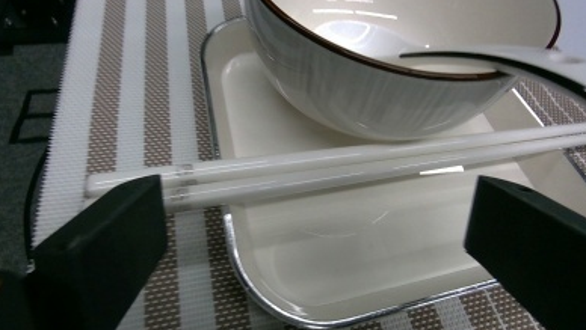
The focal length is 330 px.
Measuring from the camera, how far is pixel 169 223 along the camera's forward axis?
0.12 metres

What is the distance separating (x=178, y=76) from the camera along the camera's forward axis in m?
0.17

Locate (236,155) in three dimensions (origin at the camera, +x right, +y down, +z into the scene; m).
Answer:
(-0.025, -0.004, 0.143)

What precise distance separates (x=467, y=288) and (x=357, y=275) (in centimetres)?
3.7

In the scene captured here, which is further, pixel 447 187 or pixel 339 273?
pixel 447 187

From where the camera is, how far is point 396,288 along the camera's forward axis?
12.0cm

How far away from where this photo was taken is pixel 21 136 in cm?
89.2

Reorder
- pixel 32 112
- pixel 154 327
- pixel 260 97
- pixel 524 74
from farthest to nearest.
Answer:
pixel 32 112
pixel 260 97
pixel 154 327
pixel 524 74

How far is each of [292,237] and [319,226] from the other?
12mm

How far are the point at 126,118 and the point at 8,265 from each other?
32.93 inches

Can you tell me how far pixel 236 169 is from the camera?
0.11 metres

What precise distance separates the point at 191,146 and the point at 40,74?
1.18m

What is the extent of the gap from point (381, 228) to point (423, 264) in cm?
2.1

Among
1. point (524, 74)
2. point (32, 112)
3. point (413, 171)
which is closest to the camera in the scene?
point (524, 74)

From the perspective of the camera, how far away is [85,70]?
16.0 cm

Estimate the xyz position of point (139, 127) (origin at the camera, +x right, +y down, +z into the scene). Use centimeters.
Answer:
(-6.9, -1.7, 14.7)

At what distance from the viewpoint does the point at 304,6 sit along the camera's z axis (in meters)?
0.16

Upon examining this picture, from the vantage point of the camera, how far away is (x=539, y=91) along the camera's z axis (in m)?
0.20

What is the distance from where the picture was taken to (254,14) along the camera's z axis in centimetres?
11.0

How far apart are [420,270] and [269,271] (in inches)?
2.31

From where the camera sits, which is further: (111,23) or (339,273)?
(111,23)

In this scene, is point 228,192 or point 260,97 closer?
point 228,192

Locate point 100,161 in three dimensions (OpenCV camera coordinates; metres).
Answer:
(-0.080, -0.001, 0.135)
